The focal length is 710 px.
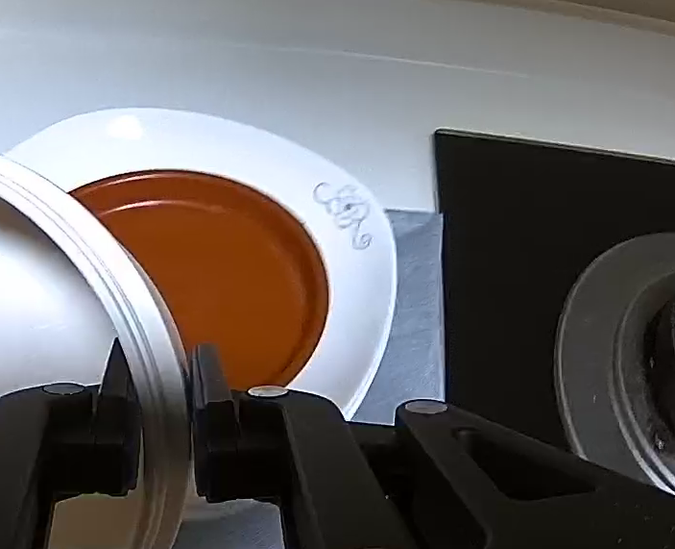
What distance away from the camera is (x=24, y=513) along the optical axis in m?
0.064

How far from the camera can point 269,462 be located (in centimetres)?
9.4

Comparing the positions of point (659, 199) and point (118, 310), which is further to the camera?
point (659, 199)

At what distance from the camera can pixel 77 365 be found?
14.7cm

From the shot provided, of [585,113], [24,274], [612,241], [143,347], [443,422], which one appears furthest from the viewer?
[585,113]

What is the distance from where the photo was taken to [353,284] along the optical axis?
0.320 metres

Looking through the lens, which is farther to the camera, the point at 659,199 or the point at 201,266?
the point at 659,199

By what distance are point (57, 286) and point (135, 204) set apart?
206 mm

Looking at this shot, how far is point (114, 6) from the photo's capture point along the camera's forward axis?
45.8 centimetres

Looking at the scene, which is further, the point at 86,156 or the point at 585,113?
the point at 585,113

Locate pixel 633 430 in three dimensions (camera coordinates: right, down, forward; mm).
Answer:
(137, 72, 305)

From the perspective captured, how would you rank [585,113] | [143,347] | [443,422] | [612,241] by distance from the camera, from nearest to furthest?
[443,422] < [143,347] < [612,241] < [585,113]

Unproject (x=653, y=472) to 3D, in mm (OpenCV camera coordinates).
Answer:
(145, 90, 294)

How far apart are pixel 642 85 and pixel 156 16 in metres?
0.358

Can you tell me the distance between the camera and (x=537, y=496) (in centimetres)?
8.0

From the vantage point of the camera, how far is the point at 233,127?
366 millimetres

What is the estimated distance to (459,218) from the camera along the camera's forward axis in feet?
1.277

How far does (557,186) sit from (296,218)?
17.3 centimetres

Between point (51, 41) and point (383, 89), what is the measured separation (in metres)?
0.238

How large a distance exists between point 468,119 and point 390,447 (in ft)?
1.274

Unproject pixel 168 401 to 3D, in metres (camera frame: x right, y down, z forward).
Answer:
(-0.027, 0.021, 0.114)

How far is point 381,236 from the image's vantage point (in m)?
0.330

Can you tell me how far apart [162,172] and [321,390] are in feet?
0.469
